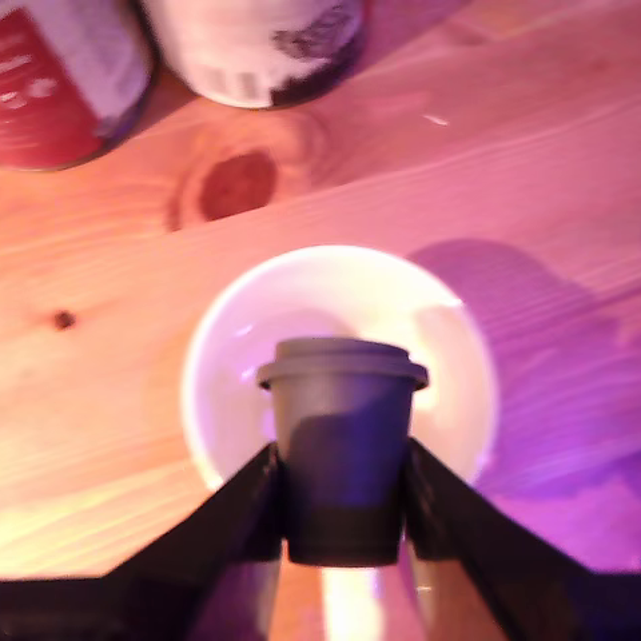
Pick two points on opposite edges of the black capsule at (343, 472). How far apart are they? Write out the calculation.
True size ~ 4.1 cm
Opposite edges: (343, 338), (343, 566)
Apparent size = 566 - 338 = 228 px
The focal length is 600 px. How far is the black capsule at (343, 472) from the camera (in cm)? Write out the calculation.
Depth = focal length * true size / apparent size = 600 * 4.1 / 228 = 10.8 cm
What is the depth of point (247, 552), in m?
0.090
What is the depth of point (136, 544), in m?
0.231
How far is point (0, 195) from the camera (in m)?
0.266
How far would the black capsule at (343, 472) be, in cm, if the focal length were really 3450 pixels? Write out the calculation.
Depth = focal length * true size / apparent size = 3450 * 4.1 / 228 = 62.0 cm
